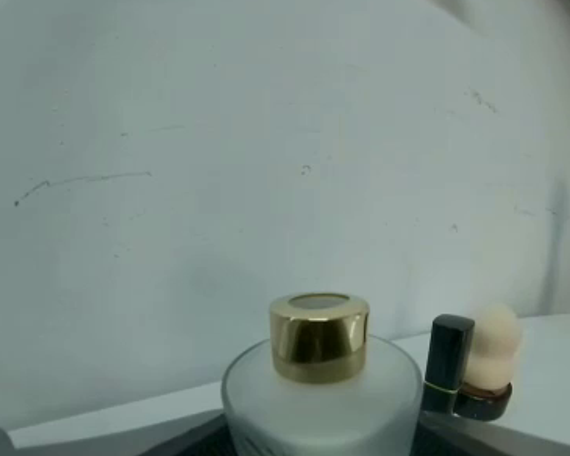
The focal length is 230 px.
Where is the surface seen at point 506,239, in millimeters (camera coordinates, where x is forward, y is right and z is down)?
(273, 336, -3)

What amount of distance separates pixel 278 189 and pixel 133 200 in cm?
12.0

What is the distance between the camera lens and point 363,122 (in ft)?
0.741

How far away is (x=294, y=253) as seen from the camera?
0.208 meters

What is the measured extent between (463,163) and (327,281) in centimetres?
23.2

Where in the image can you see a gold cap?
(320, 331)

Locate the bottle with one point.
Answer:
[320,453]

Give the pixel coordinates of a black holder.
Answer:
[484,403]

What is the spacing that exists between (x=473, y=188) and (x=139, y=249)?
37.5cm

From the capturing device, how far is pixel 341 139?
8.68 inches

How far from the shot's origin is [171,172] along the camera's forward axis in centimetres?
19.2

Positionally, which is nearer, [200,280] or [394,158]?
[200,280]

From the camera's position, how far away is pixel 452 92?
25.3cm

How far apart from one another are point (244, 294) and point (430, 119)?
0.278 m

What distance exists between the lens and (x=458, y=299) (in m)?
0.248

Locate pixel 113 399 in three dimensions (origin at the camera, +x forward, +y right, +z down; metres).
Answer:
(0.168, -0.176, 0.150)

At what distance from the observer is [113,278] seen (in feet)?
0.585

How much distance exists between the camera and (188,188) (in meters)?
0.194

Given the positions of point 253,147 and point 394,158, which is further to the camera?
point 394,158

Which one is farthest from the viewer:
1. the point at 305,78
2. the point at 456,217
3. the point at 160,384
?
the point at 456,217
